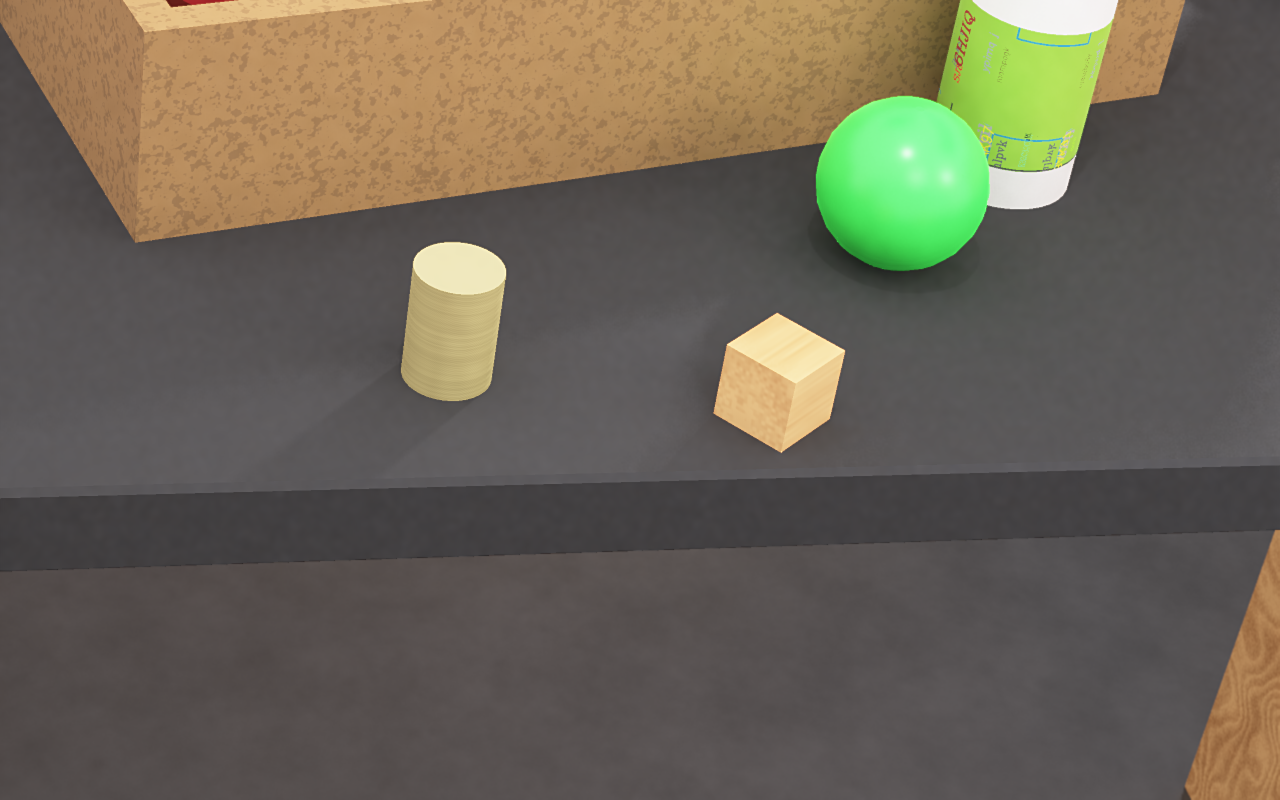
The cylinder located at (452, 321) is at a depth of 82cm.
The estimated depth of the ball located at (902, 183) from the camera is 89cm.
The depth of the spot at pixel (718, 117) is 96cm.
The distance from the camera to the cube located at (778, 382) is 83cm.
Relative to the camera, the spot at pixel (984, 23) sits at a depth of 94cm.
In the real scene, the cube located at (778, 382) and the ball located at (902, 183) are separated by 10cm, point to point.
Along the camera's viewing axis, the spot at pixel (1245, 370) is 91cm out.
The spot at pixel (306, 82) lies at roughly 87cm from the camera.
